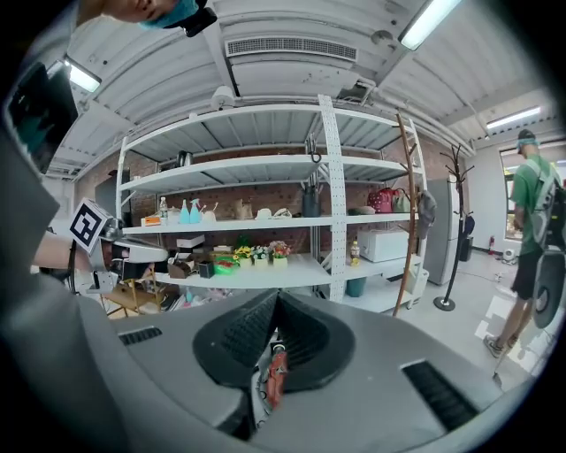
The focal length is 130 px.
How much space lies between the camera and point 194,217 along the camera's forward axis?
0.925 metres

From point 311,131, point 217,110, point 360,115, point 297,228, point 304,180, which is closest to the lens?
point 360,115

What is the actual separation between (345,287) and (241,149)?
1.896 metres

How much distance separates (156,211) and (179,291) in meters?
1.072

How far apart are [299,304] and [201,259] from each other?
1284 mm

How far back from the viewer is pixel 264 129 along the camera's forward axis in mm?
1066

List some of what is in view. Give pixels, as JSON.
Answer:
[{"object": "vacuum cleaner", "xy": [276, 376]}]

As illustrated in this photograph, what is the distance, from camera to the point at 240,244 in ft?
4.018

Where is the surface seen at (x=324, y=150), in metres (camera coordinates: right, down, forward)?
(0.511, -0.874, 1.399)

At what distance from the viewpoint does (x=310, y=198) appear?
2.868 feet

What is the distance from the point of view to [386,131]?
36.78 inches

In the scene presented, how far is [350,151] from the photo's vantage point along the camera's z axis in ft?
4.635

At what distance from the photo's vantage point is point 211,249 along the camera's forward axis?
54.21 inches

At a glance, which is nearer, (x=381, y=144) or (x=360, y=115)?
(x=360, y=115)

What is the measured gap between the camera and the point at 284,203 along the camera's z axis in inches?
57.96

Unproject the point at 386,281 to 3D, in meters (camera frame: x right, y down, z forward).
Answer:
(1.305, 0.687, 1.330)

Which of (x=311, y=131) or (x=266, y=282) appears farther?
(x=311, y=131)

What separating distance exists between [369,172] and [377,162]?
1.026ft
